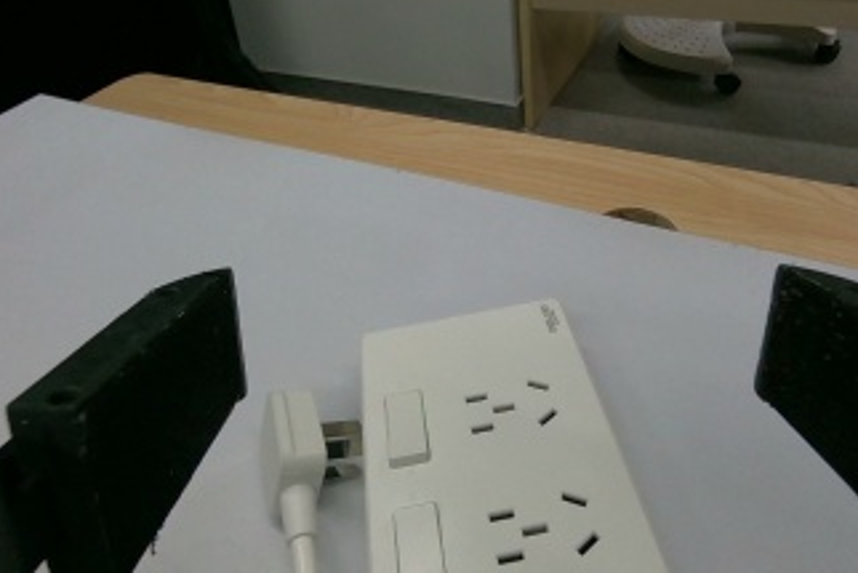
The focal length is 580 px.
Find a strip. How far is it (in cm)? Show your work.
Pixel: (512, 454)
Edge pixels: (363, 435), (614, 435)
Span in the image = 614 - 363 = 251 px
Actual span ≈ 8.6 cm
Depth = focal length × actual span / span in the image = 580 × 8.6 / 251 = 19.9 cm
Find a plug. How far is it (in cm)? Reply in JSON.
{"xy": [291, 441], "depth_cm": 19.5}
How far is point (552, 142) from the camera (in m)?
0.417
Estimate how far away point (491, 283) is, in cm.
28.9
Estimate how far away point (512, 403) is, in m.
0.208
